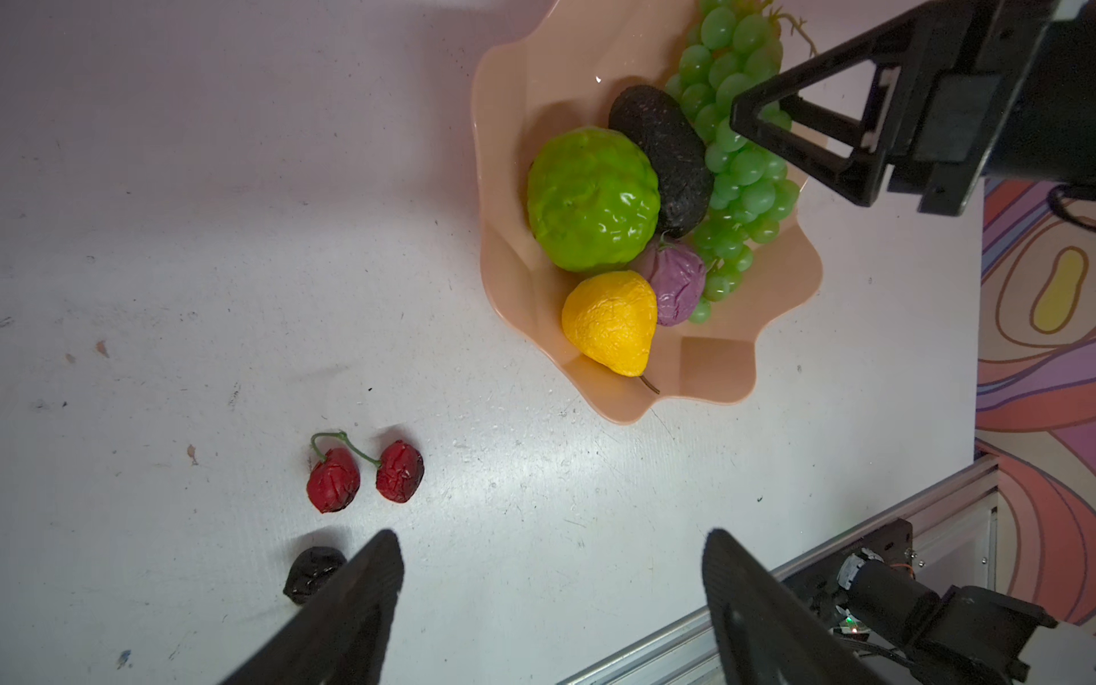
need width of the yellow fruit
I need it in centimetres. Leave out the unit.
5.3
How wide is the bumpy lime-green ball at pixel (591, 174), so I know how far to open the claw? I need it in centimetres. Leave out the unit.
7.2
What's the z-distance of the dark avocado at pixel (645, 115) from the camera? I need it in centimetres. Leave out the unit.
23.1
